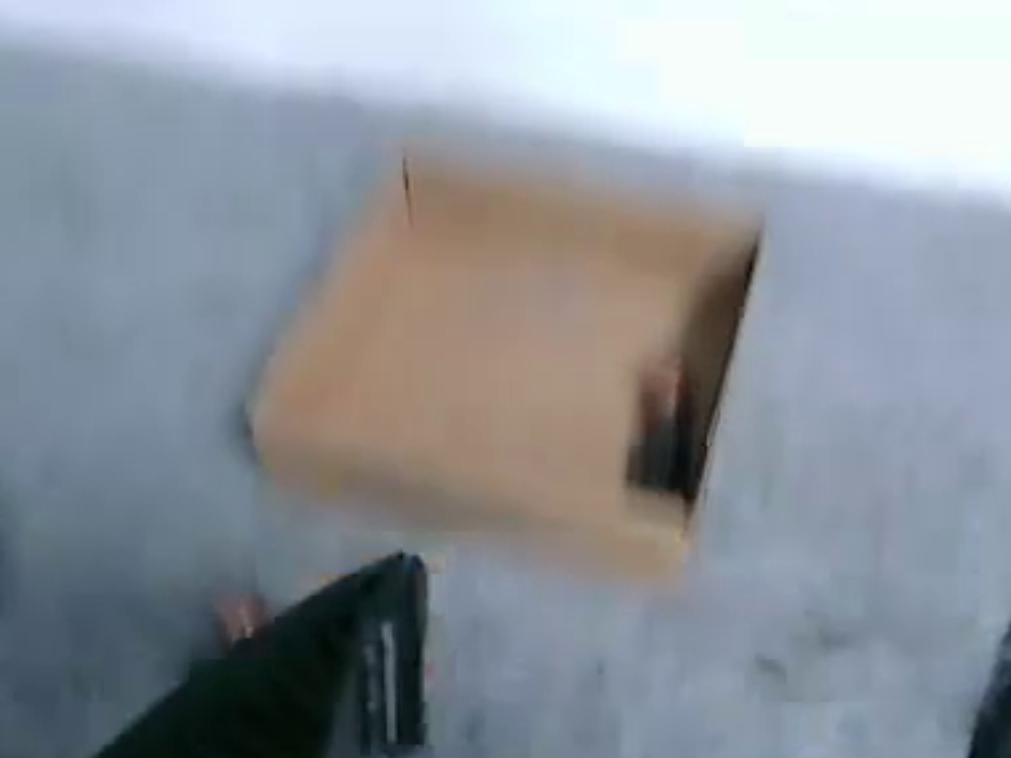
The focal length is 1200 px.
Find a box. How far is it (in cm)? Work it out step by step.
Location: (454, 380)
Endpoints: (308, 309), (719, 403)
Size in pixels = √((719 − 308)² + (403 − 309)²) = 422 px
Actual size ≈ 15.6 cm
Depth = focal length × actual size ÷ size in pixels = 1200 × 15.6 ÷ 422 = 44.4 cm
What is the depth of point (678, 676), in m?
0.377
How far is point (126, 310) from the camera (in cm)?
48.2
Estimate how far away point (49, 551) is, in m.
0.414
